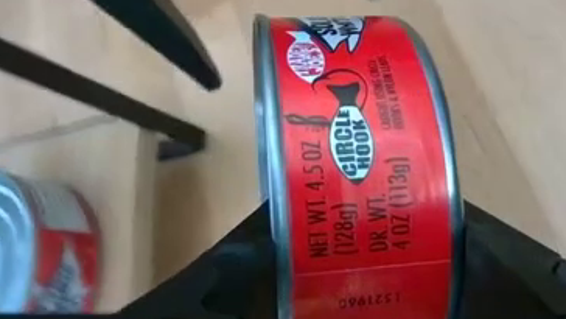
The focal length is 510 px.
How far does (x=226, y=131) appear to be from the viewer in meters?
0.259

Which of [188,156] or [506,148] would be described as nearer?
[506,148]

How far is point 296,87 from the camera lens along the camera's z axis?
0.085 metres

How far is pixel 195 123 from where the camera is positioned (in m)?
0.270

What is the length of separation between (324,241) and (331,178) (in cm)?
1.0

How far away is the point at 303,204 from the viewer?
80 mm

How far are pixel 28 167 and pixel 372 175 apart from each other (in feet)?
0.736

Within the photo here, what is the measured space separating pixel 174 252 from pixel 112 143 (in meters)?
0.063

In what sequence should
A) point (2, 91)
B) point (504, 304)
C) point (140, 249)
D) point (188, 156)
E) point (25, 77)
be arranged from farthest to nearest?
point (2, 91), point (188, 156), point (140, 249), point (25, 77), point (504, 304)

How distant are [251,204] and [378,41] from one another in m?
0.160

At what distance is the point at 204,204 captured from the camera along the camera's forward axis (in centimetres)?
25.6

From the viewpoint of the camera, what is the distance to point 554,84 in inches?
7.30

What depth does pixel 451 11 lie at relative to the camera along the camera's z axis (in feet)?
0.696

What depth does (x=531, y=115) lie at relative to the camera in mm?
188

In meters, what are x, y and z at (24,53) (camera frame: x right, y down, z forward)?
(-0.088, -0.037, 0.178)

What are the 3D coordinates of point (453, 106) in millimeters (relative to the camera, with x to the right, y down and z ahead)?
(71, -22, 203)

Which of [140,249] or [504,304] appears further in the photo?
[140,249]

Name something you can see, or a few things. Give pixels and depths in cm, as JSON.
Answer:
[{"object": "red can", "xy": [358, 199], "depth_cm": 8.0}]
